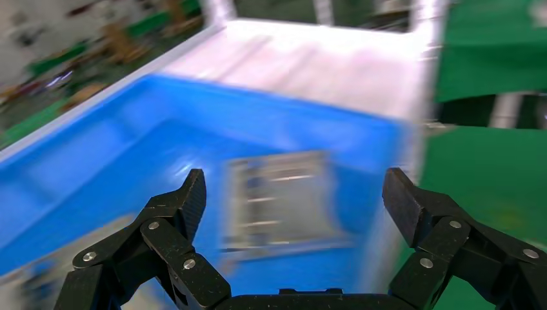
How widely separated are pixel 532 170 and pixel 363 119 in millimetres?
536

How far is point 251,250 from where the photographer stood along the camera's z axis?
0.296 metres

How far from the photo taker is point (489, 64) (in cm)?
120.0

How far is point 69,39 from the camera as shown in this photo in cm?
327.5

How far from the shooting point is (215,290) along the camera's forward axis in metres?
0.078

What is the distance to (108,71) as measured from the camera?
313.2 cm

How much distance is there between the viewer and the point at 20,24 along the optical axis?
2.978 m

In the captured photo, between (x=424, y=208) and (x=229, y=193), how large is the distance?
26.4 centimetres

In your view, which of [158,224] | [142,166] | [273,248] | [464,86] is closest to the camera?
[158,224]

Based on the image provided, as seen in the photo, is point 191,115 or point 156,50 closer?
point 191,115

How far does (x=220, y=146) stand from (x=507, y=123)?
5.085ft

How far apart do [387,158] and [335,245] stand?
0.334ft

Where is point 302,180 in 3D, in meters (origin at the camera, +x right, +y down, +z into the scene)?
(0.034, 0.027, 0.342)

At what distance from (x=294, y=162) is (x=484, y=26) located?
1.436m

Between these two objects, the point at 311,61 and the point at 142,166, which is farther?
the point at 311,61

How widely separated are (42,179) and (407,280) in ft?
1.414

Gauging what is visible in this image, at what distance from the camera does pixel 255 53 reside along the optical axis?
65.3cm

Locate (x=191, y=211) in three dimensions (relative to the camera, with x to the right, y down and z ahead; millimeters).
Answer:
(-38, 25, 130)

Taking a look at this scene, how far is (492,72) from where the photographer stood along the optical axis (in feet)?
3.985

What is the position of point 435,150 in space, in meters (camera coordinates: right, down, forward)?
(0.397, -0.019, 0.685)

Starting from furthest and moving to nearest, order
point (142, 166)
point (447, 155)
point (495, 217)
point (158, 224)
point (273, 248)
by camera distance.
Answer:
point (447, 155) → point (495, 217) → point (142, 166) → point (273, 248) → point (158, 224)

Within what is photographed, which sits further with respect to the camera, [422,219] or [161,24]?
[161,24]

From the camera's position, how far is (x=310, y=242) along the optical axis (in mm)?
288
